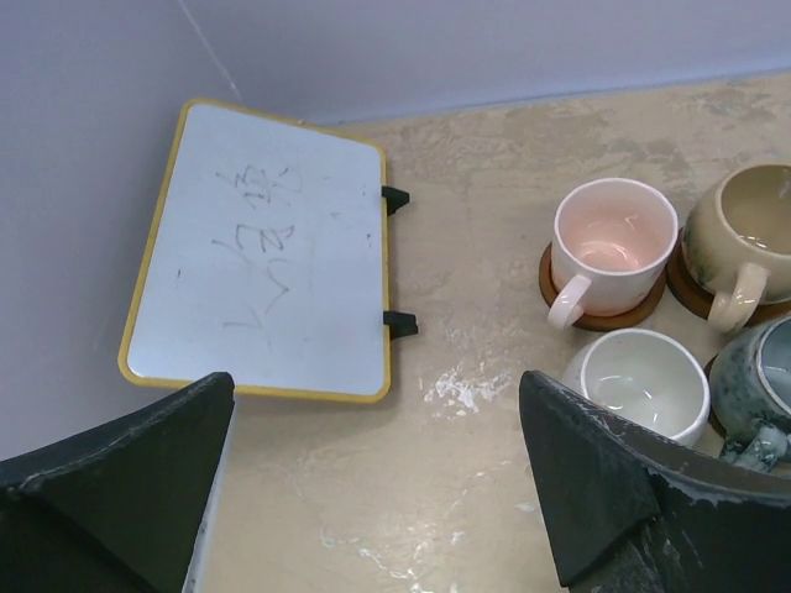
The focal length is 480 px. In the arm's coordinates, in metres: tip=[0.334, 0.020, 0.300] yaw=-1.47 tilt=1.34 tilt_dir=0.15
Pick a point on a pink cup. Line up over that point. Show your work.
Pink cup: pixel (616, 225)
Spot straight below the gripper: (462, 496)
Offset right in the picture ≈ 0.148 m
Offset up in the picture ≈ 0.199 m
Picture right, in the arm's axes = (cos(yaw), sin(yaw)) = (cos(-1.47), sin(-1.47)) = (0.101, -0.995)
Picture up, in the arm's axes = (-sin(yaw), cos(yaw)) = (0.995, 0.101)
Move = offset right × picture right + offset up × picture up = 0.148 × (0.101, -0.995) + 0.199 × (0.995, 0.101) = (0.213, -0.127) m
Goal = tip + move = (0.334, 0.020) + (0.213, -0.127) = (0.547, -0.107) m
Length of the move = √(0.213² + (-0.127)²) = 0.248 m
Lined up to begin with (within 0.02 m)? 0.248 ≥ 0.02, so no
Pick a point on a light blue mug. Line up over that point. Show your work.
Light blue mug: pixel (750, 371)
Spot straight below the gripper: (462, 496)
Offset right in the picture ≈ 0.196 m
Offset up in the picture ≈ 0.058 m
Picture right, in the arm's axes = (cos(yaw), sin(yaw)) = (cos(-1.47), sin(-1.47)) = (0.101, -0.995)
Picture up, in the arm's axes = (-sin(yaw), cos(yaw)) = (0.995, 0.101)
Move = offset right × picture right + offset up × picture up = 0.196 × (0.101, -0.995) + 0.058 × (0.995, 0.101) = (0.078, -0.189) m
Goal = tip + move = (0.334, 0.020) + (0.078, -0.189) = (0.412, -0.169) m
Length of the move = √(0.078² + (-0.189)²) = 0.204 m
Lined up to begin with (within 0.02 m)? 0.204 ≥ 0.02, so no
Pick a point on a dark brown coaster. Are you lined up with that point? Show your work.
Dark brown coaster: pixel (595, 324)
Spot straight below the gripper: (462, 496)
Offset right in the picture ≈ 0.125 m
Offset up in the picture ≈ 0.134 m
Picture right, in the arm's axes = (cos(yaw), sin(yaw)) = (cos(-1.47), sin(-1.47)) = (0.101, -0.995)
Picture up, in the arm's axes = (-sin(yaw), cos(yaw)) = (0.995, 0.101)
Move = offset right × picture right + offset up × picture up = 0.125 × (0.101, -0.995) + 0.134 × (0.995, 0.101) = (0.146, -0.111) m
Goal = tip + move = (0.334, 0.020) + (0.146, -0.111) = (0.480, -0.091) m
Length of the move = √(0.146² + (-0.111)²) = 0.183 m
Lined up (within 0.02 m)? 0.183 ≥ 0.02, so no
